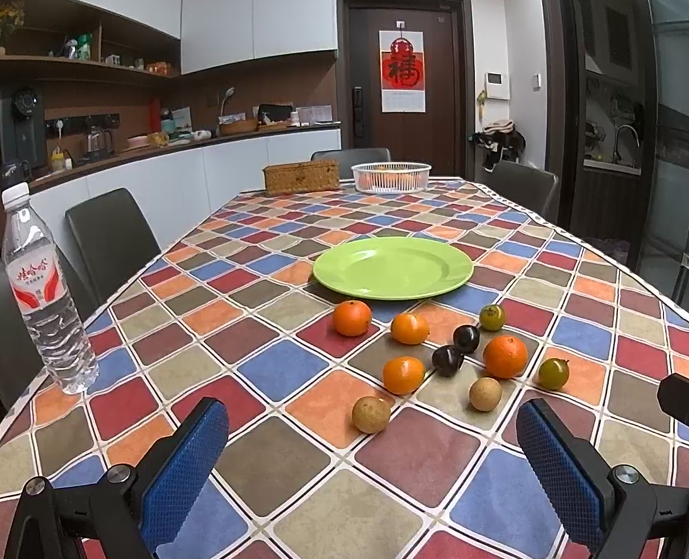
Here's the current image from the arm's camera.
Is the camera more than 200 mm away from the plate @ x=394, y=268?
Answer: Yes
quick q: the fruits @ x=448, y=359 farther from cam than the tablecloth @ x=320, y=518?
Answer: Yes
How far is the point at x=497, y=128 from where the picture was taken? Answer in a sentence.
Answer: Its depth is about 2087 mm.
